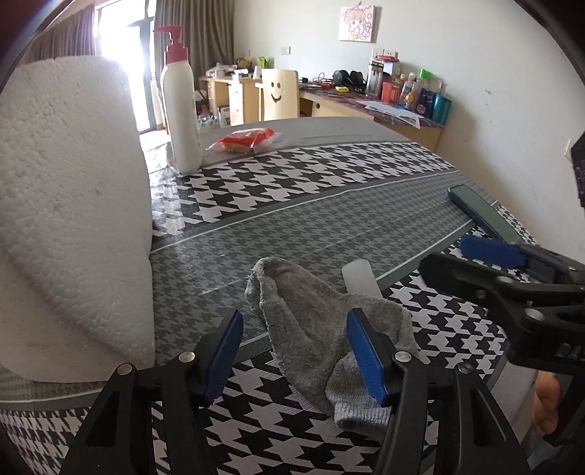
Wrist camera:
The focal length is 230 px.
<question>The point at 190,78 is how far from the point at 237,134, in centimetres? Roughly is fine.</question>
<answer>It comes to 12 cm.</answer>
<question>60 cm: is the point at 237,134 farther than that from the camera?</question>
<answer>no</answer>
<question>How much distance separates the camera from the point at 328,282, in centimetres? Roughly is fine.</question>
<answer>About 16 cm.</answer>
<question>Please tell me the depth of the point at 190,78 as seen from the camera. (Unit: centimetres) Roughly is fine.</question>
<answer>About 17 cm.</answer>
